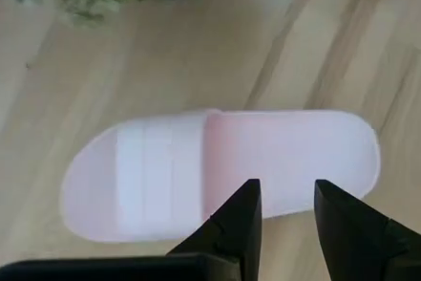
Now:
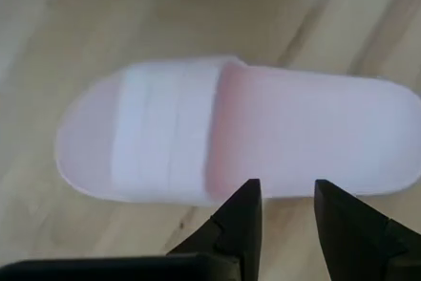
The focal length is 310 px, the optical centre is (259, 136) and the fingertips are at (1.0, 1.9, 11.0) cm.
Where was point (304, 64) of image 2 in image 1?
[268, 104]
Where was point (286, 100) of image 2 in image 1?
[258, 139]
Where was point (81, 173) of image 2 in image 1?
[87, 223]
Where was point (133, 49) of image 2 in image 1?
[114, 108]
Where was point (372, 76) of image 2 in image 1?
[326, 107]
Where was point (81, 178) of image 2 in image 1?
[87, 227]
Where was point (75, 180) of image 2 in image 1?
[81, 230]
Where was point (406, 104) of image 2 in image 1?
[355, 128]
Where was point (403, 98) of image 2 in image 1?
[352, 124]
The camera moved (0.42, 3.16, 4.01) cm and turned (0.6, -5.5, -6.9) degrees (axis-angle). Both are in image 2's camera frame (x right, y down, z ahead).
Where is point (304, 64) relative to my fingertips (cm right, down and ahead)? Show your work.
Same point in image 1: (268, 104)
Lens distortion: small
Corrected for the turn = (268, 104) rotated by (-0.6, 5.5, 6.9) degrees = (301, 110)
Disparity in y = 110 - 64 = 46 px
Pixels from centre = 110 - 136 = -26 px
Depth = (focal length * move down - pixels from centre * move ahead) / disparity = (310 * 3.16 - (-26) * 4.01) / 46 = (979.6 - (-104.26)) / 46 = 1083.86 / 46 = 23.6 cm
Right of the camera = (x - centre x) * depth / focal length = (304 - 259) * 23.6 / 310 = 3.4 cm
Down from the camera = (y - centre y) * depth / focal length = (64 - 136) * 23.6 / 310 = -5.5 cm
From the fingertips = (right, down, depth) - fingertips = (3.4, -5.5, 23.6) - (1.0, 1.9, 11.0) = (2.4, -7.4, 12.6) cm
Between the fingers? no
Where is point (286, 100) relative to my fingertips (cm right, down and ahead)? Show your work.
Same point in image 1: (258, 139)
Lens distortion: small
Corrected for the turn = (258, 139) rotated by (-0.6, 5.5, 6.9) degrees = (287, 144)
Disparity in y = 144 - 100 = 44 px
Pixels from centre = 144 - 136 = 8 px
Depth = (focal length * move down - pixels from centre * move ahead) / disparity = (310 * 3.16 - 8 * 4.01) / 44 = (979.6 - 32.08) / 44 = 947.52 / 44 = 21.5 cm
Right of the camera = (x - centre x) * depth / focal length = (286 - 259) * 21.5 / 310 = 1.9 cm
Down from the camera = (y - centre y) * depth / focal length = (100 - 136) * 21.5 / 310 = -2.5 cm
From the fingertips = (right, down, depth) - fingertips = (1.9, -2.5, 21.5) - (1.0, 1.9, 11.0) = (0.9, -4.4, 10.5) cm
Between the fingers? no
